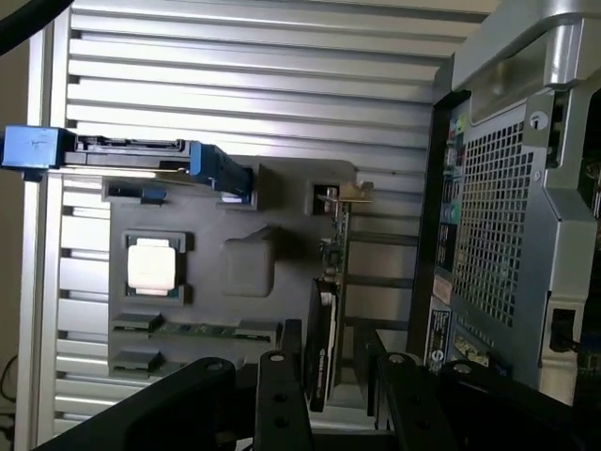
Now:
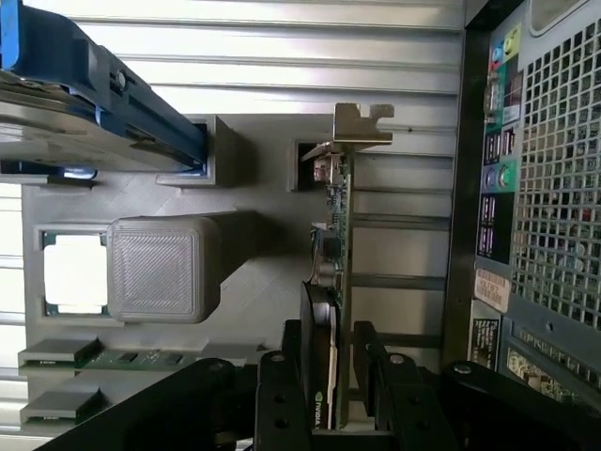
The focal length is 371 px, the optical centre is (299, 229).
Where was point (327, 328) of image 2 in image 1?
[329, 308]
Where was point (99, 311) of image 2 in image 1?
[165, 294]
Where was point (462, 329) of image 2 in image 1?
[424, 317]
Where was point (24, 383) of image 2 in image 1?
[105, 345]
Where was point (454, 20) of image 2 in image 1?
[426, 95]
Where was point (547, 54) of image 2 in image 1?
[480, 139]
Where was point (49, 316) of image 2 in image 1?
[128, 296]
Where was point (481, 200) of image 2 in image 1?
[440, 226]
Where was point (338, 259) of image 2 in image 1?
[338, 265]
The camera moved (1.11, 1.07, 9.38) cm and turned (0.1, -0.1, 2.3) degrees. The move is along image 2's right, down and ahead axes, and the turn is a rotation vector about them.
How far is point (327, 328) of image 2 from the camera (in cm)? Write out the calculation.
Same point in image 1: (329, 308)
Lens distortion: small
With the camera's turn undone = (329, 308) rotated by (-0.1, 0.1, -2.3) degrees = (333, 307)
Shift in y = 307 - 328 = -21 px
Pixels from centre = 307 - 229 = 78 px
Depth = (focal length · move down - pixels from centre · move ahead) / shift = (371 · 1.07 - 78 · 9.38) / (-21) = (396.97 - 731.64) / (-21) = -334.67 / (-21) = 15.9 cm
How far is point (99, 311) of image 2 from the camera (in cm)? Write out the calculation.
Same point in image 1: (165, 294)
Lens distortion: small
With the camera's turn undone = (165, 294) rotated by (-0.1, 0.1, -2.3) degrees = (168, 300)
Shift in x = 168 - 99 = 69 px
Pixels from centre = 168 - 299 = -131 px
Depth = (focal length · move right - pixels from centre · move ahead) / shift = (371 · 1.11 - (-131) · 9.38) / 69 = (411.81 - (-1228.78)) / 69 = 1640.59 / 69 = 23.8 cm
